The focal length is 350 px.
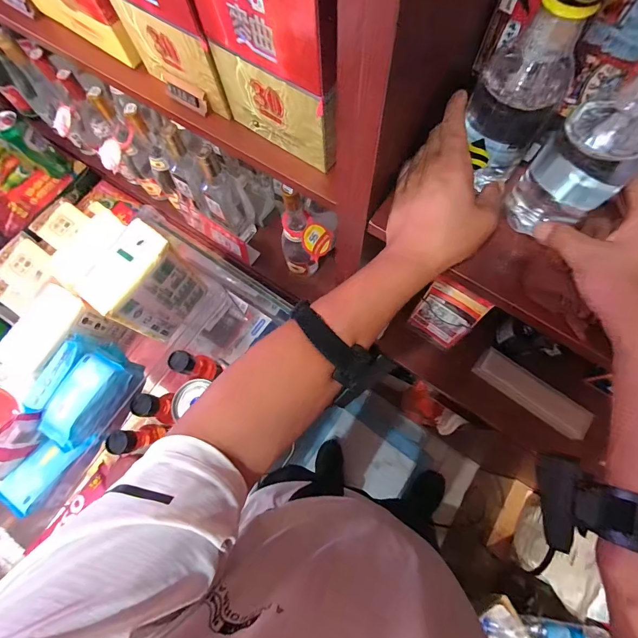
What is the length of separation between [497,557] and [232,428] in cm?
105.5

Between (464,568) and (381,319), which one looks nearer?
(381,319)

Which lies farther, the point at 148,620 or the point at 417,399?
the point at 417,399

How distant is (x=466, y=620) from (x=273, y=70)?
1.617 ft

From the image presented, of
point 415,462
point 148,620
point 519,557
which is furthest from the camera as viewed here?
point 415,462

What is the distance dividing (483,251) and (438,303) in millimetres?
301

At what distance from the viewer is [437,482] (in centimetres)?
123.1

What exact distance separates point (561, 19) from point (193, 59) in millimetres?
312

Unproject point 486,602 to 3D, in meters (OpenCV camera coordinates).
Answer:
(0.380, 0.645, 0.804)

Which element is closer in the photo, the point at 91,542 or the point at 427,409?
the point at 91,542

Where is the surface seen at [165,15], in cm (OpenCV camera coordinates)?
(-14.1, -27.8, 32.3)

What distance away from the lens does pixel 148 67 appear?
0.417 metres

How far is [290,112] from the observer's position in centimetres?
32.8

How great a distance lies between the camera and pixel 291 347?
0.950 ft

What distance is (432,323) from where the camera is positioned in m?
0.699

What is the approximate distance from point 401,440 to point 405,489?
0.538 ft

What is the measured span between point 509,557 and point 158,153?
1292 mm

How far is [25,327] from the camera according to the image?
1.222ft

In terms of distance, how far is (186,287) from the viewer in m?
0.404

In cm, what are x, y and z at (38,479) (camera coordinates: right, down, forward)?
(-28.3, 16.1, 35.6)

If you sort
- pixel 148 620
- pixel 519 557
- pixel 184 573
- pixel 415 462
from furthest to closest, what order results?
1. pixel 415 462
2. pixel 519 557
3. pixel 184 573
4. pixel 148 620

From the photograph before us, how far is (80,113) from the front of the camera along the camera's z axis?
0.759 meters

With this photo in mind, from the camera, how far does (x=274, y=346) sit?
0.955 feet
